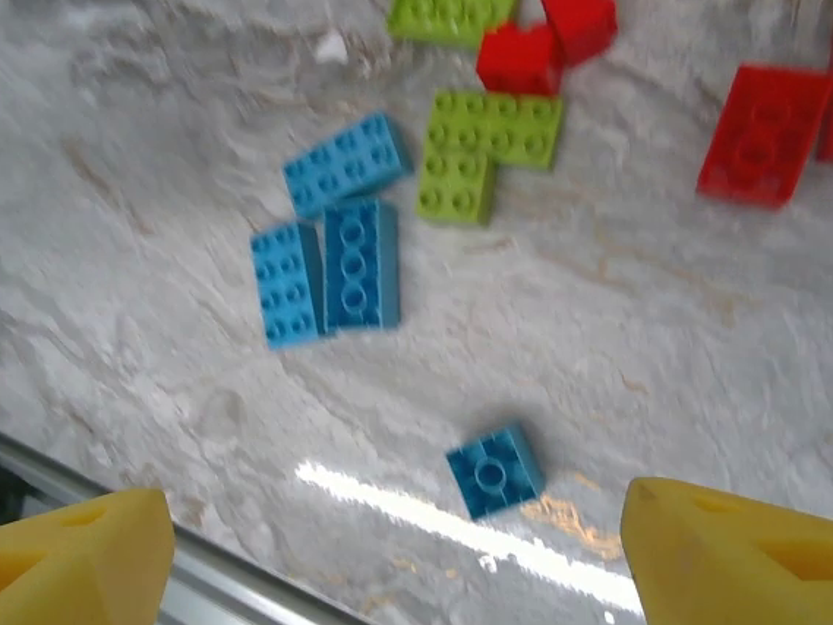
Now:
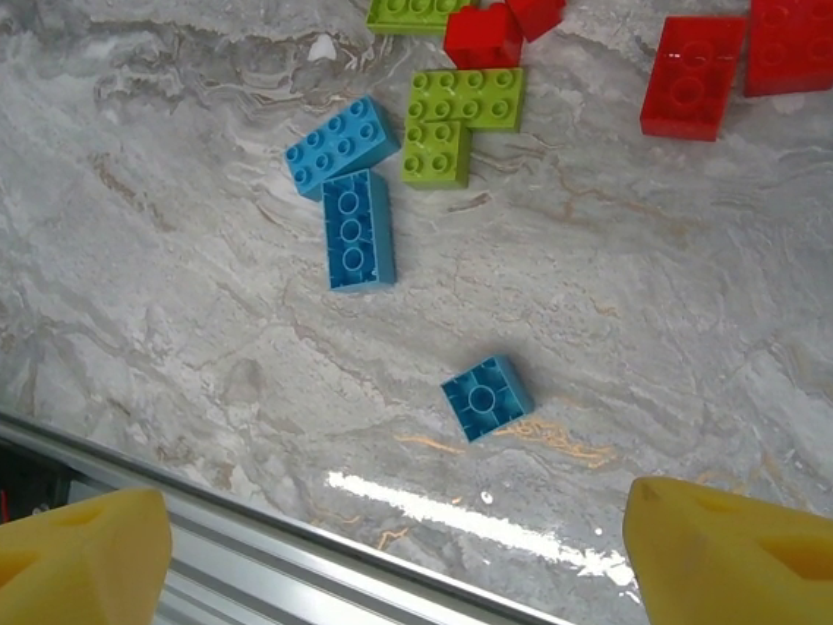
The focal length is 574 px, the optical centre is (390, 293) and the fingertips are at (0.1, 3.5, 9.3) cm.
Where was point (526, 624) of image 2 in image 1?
out of view
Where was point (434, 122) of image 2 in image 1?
[456, 151]
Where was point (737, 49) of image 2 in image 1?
[818, 110]
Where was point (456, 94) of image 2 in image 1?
[483, 121]
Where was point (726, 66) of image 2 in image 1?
[805, 129]
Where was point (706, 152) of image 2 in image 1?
[765, 222]
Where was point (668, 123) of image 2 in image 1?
[728, 185]
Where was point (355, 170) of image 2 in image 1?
[362, 196]
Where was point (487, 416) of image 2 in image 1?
[494, 494]
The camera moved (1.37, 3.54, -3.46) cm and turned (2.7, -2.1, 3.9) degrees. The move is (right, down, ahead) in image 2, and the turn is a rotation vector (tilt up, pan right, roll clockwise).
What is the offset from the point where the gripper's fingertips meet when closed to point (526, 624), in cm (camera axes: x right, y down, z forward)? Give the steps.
Match in image 1: out of view, so can't triangulate
Depth by eye ≈ 28.1 cm
Right of the camera ≈ 6.8 cm
Down from the camera ≈ 16.4 cm
Offset = (right, down, depth) - fingertips = (6.8, 16.4, 28.1) - (0.1, 3.5, 9.3) = (6.7, 12.9, 18.8) cm
Between the fingers? no
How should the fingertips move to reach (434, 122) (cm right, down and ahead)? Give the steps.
Match in image 1: (456, 151)
Lens distortion: small
Corrected for the turn = (456, 151) rotated by (-2.7, 2.1, -3.9) degrees = (468, 174)
Parallax in y = 174 - 122 = 52 px
Pixels from centre = 174 - 293 = -119 px
Depth = (focal length · move down - pixels from centre · move ahead) / parallax = (574 · 3.54 - (-119) · (-3.46)) / 52 = (2031.96 - 411.74) / 52 = 1620.22 / 52 = 31.2 cm
Right of the camera = (x - centre x) · depth / focal length = (434 - 390) · 31.2 / 574 = 2.4 cm
Down from the camera = (y - centre y) · depth / focal length = (122 - 293) · 31.2 / 574 = -9.3 cm
Offset = (right, down, depth) - fingertips = (2.4, -9.3, 31.2) - (0.1, 3.5, 9.3) = (2.3, -12.8, 21.9) cm
Between the fingers? no
